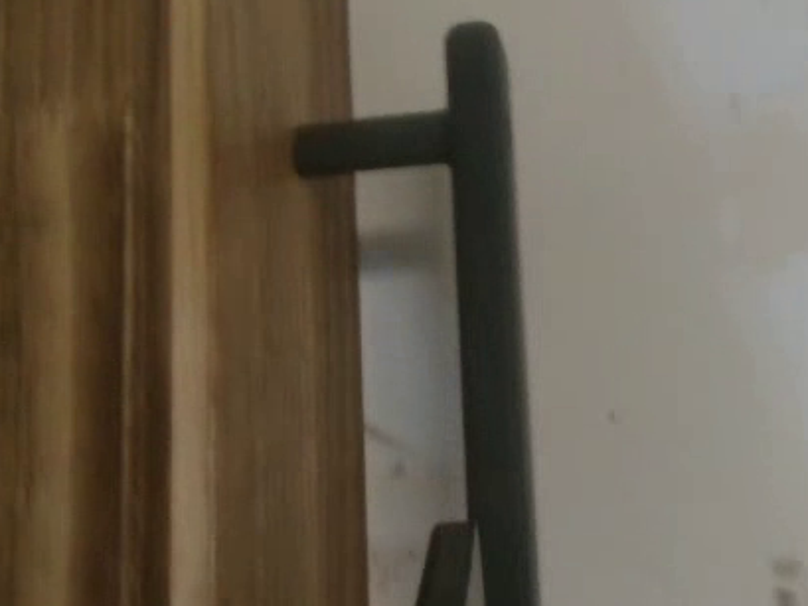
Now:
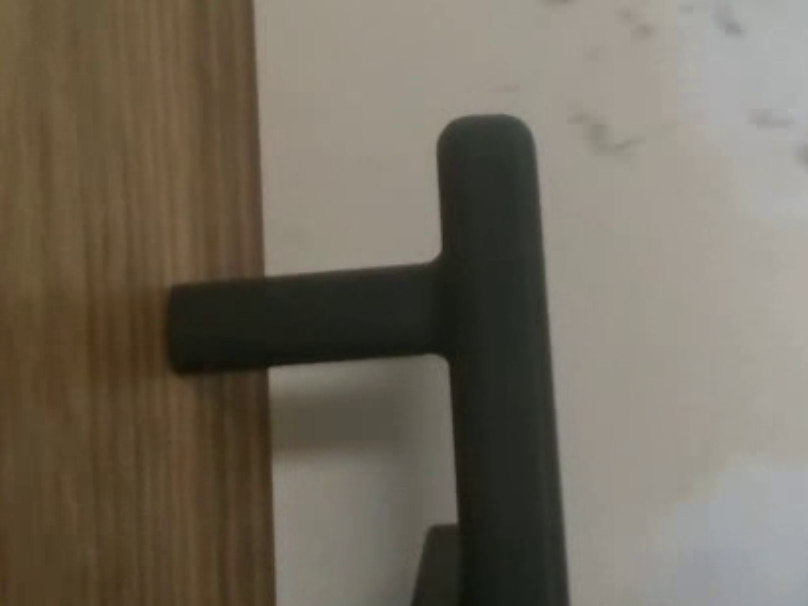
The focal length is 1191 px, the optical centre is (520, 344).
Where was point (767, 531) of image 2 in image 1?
out of view
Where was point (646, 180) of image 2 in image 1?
out of view
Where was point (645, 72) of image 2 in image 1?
out of view
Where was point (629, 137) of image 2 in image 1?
out of view
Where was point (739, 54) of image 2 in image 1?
out of view
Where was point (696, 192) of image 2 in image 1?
out of view
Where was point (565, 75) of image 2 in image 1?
out of view
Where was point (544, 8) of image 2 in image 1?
out of view
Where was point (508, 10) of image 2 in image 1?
out of view
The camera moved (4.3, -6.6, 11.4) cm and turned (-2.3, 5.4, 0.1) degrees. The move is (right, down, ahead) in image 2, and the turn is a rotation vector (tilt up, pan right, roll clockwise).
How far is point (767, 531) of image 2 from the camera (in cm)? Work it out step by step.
Same point in image 1: out of view, so can't triangulate
Estimated depth ≈ 22.8 cm
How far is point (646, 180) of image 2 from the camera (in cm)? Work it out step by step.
Same point in image 1: out of view, so can't triangulate
Estimated depth ≈ 23.9 cm
